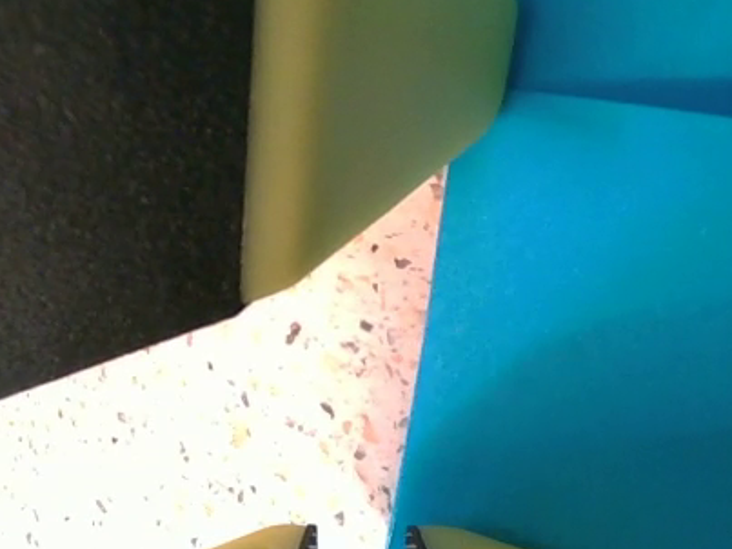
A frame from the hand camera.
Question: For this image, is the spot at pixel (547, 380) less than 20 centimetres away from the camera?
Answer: yes

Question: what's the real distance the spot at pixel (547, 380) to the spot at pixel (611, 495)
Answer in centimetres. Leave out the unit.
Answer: 1.4

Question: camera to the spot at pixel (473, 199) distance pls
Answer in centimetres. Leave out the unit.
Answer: 8.3

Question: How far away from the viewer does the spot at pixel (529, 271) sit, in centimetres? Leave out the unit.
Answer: 8.0

